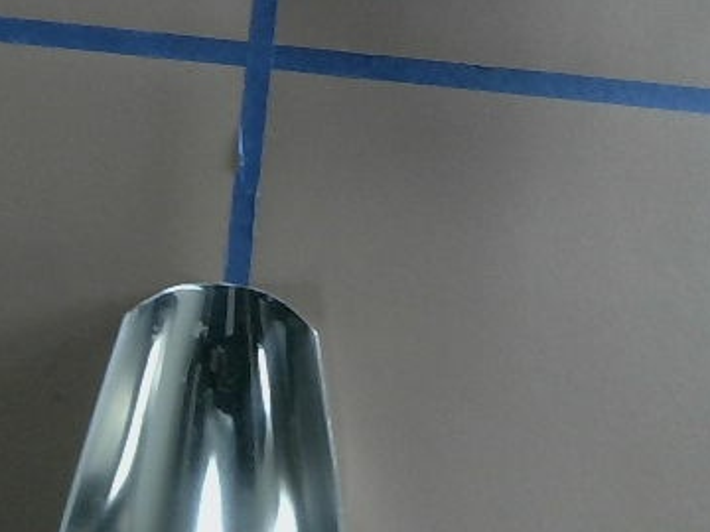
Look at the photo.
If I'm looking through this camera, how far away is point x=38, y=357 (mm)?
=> 360 mm
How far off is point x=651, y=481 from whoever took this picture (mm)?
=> 368 mm
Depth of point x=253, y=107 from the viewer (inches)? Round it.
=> 14 in
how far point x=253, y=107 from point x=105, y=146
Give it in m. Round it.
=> 0.06 m
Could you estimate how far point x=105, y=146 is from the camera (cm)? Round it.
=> 36 cm
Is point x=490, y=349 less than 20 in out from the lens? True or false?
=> True
